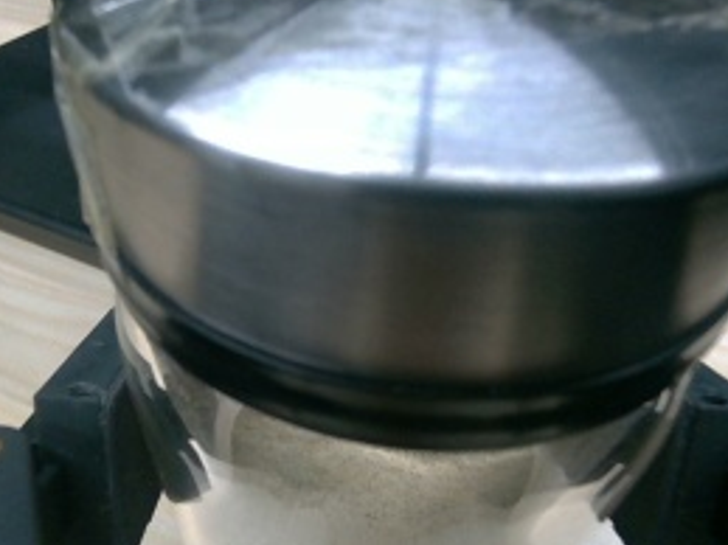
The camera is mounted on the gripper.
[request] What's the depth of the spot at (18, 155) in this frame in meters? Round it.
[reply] The camera is 0.28m from the spot at (18, 155).
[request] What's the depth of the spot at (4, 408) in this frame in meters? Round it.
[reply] The camera is 0.19m from the spot at (4, 408).
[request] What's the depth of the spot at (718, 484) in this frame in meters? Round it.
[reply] The camera is 0.08m from the spot at (718, 484).
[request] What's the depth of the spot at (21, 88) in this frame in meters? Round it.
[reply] The camera is 0.33m from the spot at (21, 88).
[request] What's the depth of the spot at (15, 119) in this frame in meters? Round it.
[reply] The camera is 0.30m from the spot at (15, 119).
